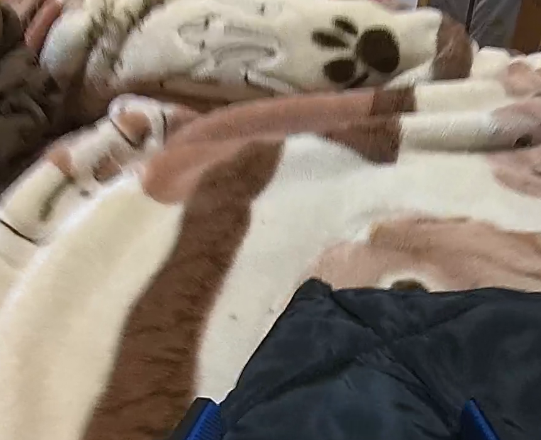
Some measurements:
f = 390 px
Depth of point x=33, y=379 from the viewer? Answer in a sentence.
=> From the viewpoint of this photo, point x=33, y=379 is 19.9 centimetres away.
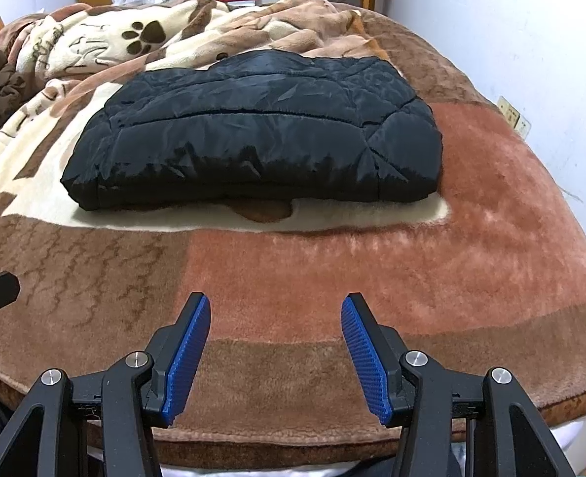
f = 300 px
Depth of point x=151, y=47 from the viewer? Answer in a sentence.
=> From the viewpoint of this photo, point x=151, y=47 is 67.2 centimetres away.
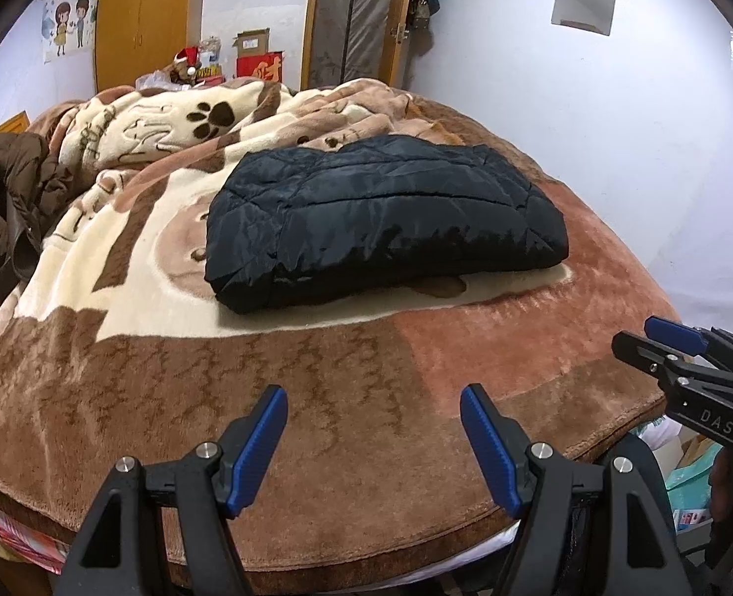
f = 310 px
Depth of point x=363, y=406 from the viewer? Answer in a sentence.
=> From the viewpoint of this photo, point x=363, y=406 is 26.3 centimetres away.
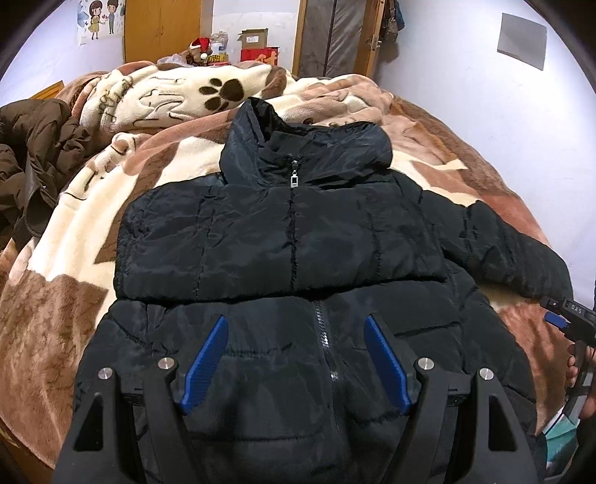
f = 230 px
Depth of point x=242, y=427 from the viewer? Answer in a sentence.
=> From the viewpoint of this photo, point x=242, y=427 is 13.6 centimetres away.
